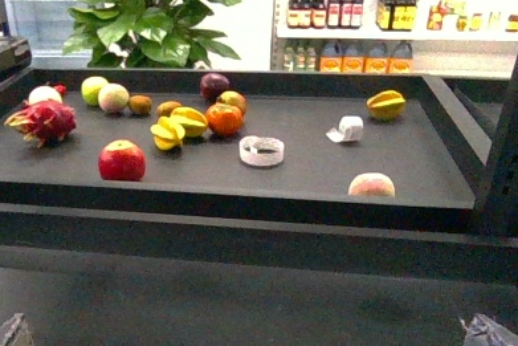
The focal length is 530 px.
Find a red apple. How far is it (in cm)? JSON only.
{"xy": [121, 157], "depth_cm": 105.7}
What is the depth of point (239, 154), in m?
1.201
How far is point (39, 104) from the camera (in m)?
1.276
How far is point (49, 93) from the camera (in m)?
1.397
